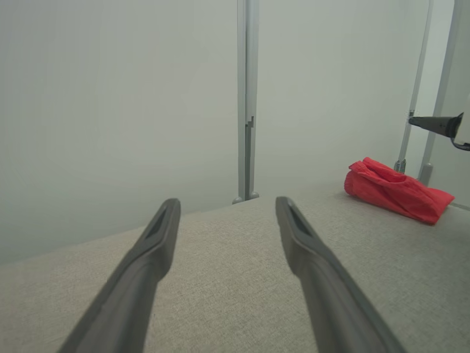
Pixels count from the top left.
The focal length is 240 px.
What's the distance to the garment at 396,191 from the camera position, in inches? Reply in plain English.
In this image, the depth of the garment at 396,191 is roughly 15.0 in.

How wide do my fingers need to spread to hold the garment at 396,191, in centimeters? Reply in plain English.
The real-world width of the garment at 396,191 is close to 6.4 cm.

